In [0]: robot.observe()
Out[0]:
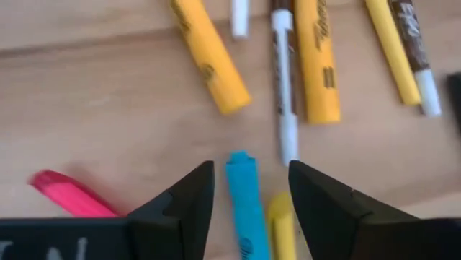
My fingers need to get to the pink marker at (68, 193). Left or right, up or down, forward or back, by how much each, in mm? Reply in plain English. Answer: Head 96 millimetres to the left, 16 millimetres down and 6 millimetres forward.
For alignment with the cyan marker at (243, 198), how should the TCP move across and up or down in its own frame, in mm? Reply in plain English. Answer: Needs 4 millimetres to the left and 24 millimetres down to point at the cyan marker at (243, 198).
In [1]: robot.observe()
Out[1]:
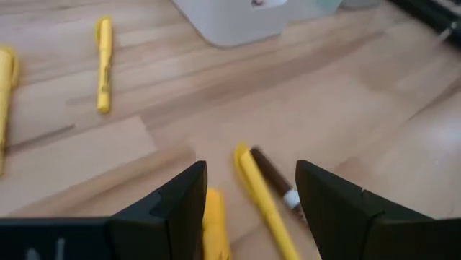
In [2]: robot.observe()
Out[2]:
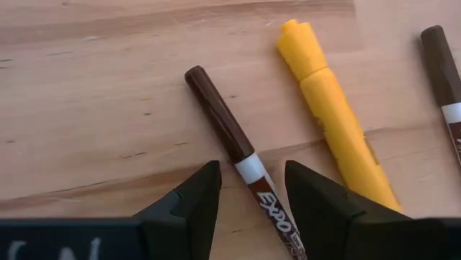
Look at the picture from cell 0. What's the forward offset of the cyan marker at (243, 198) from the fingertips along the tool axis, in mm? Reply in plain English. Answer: The cyan marker at (243, 198): 12 millimetres.
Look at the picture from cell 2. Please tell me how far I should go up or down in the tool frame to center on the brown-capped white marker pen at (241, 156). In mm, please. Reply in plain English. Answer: 8 millimetres up in the tool frame.
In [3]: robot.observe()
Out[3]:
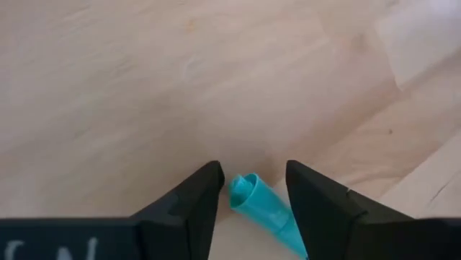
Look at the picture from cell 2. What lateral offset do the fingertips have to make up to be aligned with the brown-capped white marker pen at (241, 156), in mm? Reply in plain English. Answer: Maybe 6 millimetres to the left.
